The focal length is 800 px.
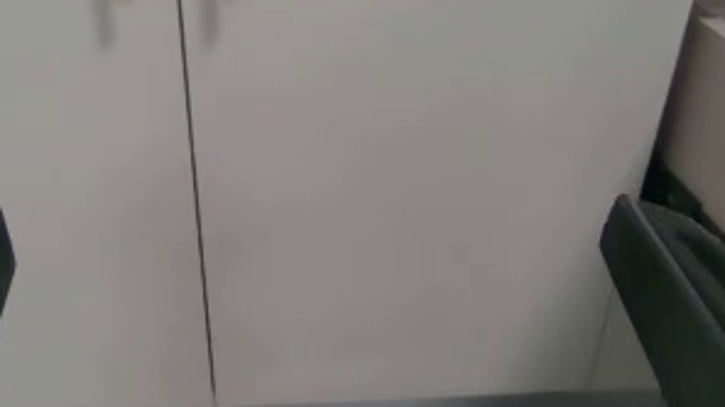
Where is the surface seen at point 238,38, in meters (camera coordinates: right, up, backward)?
(-0.097, 0.127, -0.617)

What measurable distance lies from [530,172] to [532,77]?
92mm

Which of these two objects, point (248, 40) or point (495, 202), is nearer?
point (248, 40)

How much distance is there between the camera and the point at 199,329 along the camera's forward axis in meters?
0.770

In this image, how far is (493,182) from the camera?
0.733m

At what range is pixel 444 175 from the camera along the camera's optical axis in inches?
28.31

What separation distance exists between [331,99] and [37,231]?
28.2 centimetres

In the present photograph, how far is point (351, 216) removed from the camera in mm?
727

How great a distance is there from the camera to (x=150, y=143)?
25.60 inches

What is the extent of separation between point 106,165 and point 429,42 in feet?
0.924

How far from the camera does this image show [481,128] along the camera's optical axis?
2.300 ft

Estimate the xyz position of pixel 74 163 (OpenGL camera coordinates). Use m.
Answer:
(-0.242, 0.035, -0.646)

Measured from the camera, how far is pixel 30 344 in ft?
2.430

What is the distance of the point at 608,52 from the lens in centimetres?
68.3

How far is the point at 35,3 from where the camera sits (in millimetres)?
571

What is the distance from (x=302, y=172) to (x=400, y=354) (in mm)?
248

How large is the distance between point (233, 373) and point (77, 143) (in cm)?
30.4

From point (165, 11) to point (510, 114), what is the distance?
29.7cm

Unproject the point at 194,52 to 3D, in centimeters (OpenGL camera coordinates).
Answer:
(-13.2, 11.7, -61.6)

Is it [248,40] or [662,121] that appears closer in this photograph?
[248,40]
